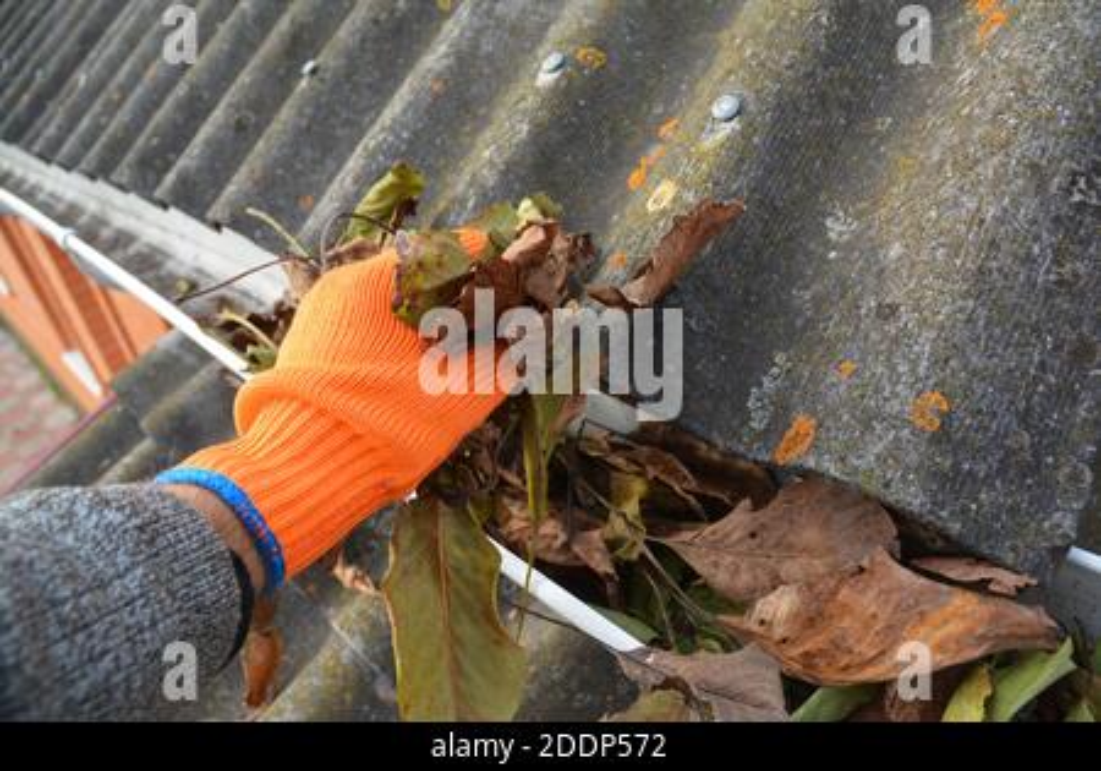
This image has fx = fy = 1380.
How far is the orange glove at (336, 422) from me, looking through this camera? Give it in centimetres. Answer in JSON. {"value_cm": 60.4}
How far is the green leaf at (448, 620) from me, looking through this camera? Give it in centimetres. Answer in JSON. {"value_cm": 60.4}
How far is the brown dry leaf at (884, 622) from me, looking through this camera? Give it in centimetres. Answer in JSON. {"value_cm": 55.5}
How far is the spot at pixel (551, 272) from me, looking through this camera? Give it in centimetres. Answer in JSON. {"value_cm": 63.8}
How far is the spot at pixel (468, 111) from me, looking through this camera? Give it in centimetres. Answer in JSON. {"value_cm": 82.6}
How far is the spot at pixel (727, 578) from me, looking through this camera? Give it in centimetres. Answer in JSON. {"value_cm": 60.7}
